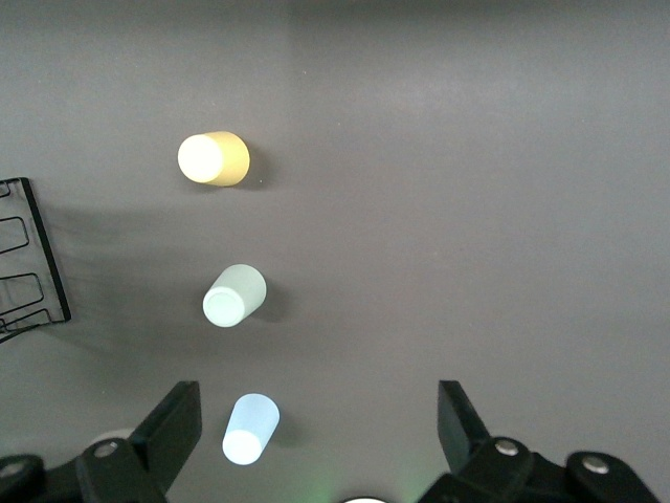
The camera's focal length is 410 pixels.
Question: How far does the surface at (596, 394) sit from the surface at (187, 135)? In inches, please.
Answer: 28.5 inches

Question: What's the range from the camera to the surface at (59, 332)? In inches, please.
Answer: 25.5 inches

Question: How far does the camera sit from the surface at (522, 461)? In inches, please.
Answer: 3.9 inches

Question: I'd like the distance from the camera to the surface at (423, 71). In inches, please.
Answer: 20.9 inches

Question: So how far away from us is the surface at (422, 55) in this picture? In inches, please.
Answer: 20.7 inches

